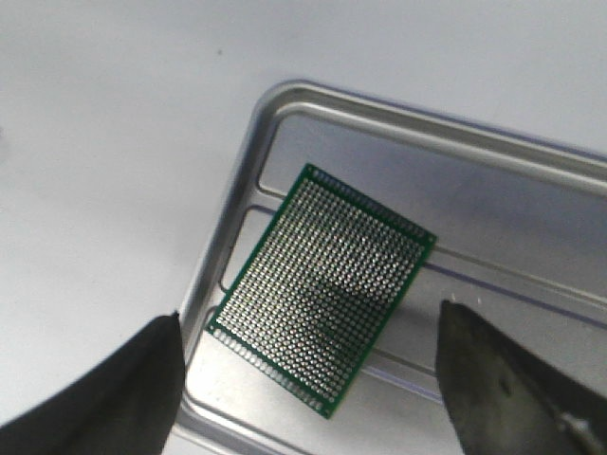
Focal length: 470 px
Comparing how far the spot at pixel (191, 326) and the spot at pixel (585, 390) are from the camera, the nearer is the spot at pixel (585, 390).
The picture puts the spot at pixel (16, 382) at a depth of 20.4 centimetres.
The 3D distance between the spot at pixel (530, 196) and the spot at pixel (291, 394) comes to 11.9 centimetres.
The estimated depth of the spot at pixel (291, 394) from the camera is 18.2 centimetres.
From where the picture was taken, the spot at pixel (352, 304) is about 18.3 centimetres away.
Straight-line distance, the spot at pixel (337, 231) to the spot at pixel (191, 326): 7.1 centimetres.
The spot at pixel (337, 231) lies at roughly 18.9 centimetres from the camera.
